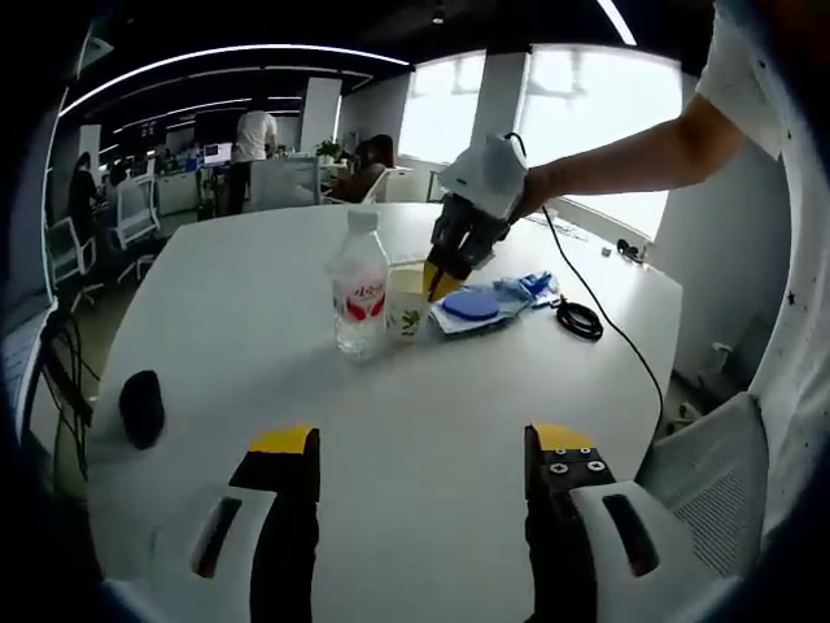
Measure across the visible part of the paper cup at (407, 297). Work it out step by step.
True span ≈ 10.2 cm
Opposite edges: (407, 266), (407, 342)
Span in pixels = 342 − 266 = 76 px
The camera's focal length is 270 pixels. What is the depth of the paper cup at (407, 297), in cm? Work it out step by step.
Distance from the camera = focal length × true span / span in pixels = 270 × 10.2 / 76 = 36.2 cm
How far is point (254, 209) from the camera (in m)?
1.323
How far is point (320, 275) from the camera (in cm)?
49.6
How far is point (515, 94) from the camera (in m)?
2.230
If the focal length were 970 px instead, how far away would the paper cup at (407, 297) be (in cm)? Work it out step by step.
Distance from the camera = focal length × true span / span in pixels = 970 × 10.2 / 76 = 130.2 cm
